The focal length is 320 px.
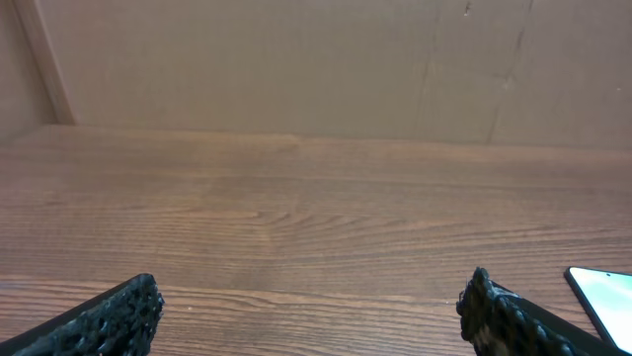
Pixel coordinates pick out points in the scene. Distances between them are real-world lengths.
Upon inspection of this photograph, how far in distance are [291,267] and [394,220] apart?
0.482ft

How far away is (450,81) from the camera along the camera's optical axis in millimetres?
570

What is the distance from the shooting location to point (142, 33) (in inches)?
21.83

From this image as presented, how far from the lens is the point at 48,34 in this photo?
0.562 m

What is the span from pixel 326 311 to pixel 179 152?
39.5cm

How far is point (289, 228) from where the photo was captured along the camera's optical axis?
38.2 centimetres

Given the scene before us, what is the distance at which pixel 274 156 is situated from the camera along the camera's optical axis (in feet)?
1.777

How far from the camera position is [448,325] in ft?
0.900

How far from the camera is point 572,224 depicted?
0.399 metres

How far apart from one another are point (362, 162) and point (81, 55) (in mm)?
544

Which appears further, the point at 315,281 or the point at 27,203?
the point at 27,203

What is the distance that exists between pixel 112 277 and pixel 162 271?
0.153ft

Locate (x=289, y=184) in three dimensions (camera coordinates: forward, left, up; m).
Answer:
(0.467, 0.039, -0.009)

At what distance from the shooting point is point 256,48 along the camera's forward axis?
1.831 feet

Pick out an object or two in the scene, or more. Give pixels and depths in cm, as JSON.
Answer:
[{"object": "phone", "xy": [603, 296], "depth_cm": 29.6}]

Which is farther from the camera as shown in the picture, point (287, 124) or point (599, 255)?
point (287, 124)

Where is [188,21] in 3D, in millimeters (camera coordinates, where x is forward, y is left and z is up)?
(541, 219, 267)

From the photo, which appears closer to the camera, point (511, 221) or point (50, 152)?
point (511, 221)
